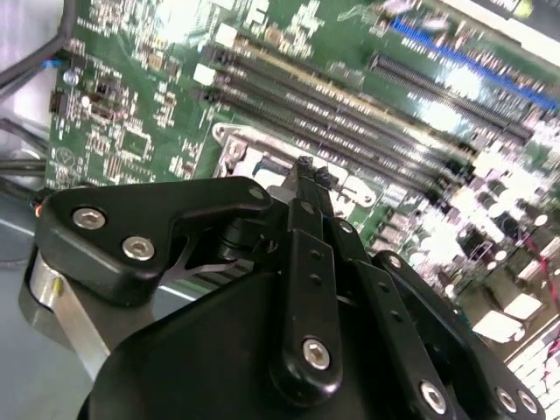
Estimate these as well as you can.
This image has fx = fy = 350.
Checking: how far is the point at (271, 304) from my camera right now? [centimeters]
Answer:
7.8 cm
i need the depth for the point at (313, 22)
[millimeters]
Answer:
168 mm
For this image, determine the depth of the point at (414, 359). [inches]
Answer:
2.8 in
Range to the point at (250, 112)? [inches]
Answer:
7.4 in
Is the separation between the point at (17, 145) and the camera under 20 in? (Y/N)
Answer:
Y
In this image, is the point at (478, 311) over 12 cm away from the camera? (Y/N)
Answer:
Y
